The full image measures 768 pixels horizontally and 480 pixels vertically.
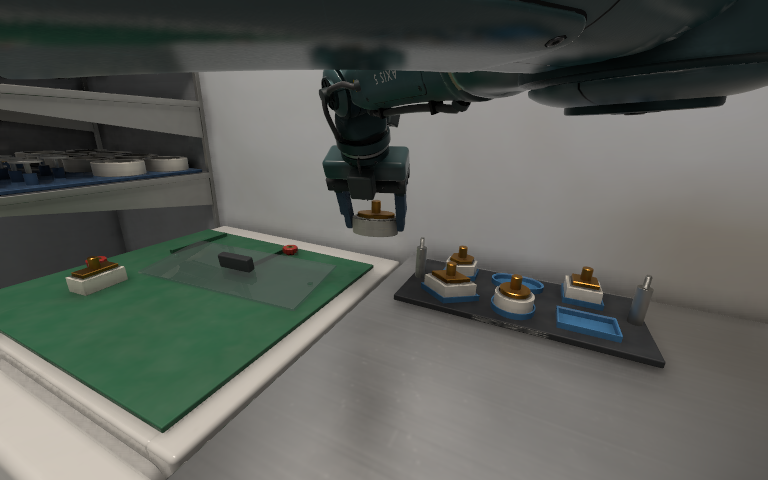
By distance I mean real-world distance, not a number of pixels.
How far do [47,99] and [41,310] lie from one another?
1.260 ft

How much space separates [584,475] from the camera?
0.262 meters

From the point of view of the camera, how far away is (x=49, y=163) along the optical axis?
82.2 centimetres

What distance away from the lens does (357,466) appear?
10.39 inches

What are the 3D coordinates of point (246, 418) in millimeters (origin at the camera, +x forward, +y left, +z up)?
(304, 128, -166)

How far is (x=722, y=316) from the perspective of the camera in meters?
0.501

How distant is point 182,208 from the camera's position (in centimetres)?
100.9

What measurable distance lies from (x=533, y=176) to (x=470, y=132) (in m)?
0.135

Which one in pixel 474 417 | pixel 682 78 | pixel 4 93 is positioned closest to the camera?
pixel 682 78

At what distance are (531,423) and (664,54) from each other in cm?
31.9

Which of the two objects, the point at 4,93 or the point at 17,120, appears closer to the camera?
the point at 4,93

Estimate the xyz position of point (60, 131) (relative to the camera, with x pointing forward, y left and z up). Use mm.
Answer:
(1005, 996, 334)

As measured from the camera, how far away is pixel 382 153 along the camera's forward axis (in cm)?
41.2

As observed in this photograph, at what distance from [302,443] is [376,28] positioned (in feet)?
1.046

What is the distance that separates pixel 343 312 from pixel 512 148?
401mm

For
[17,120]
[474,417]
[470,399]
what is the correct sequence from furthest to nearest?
[17,120] → [470,399] → [474,417]

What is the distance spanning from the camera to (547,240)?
58.6cm

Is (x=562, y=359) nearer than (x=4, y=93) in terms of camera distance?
Yes

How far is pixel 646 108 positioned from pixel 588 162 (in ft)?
1.614

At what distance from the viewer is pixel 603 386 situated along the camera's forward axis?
355 mm

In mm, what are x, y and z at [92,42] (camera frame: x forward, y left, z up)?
(40, 36, 24)

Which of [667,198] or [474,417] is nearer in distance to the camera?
[474,417]

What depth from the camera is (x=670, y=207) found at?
49.8 centimetres
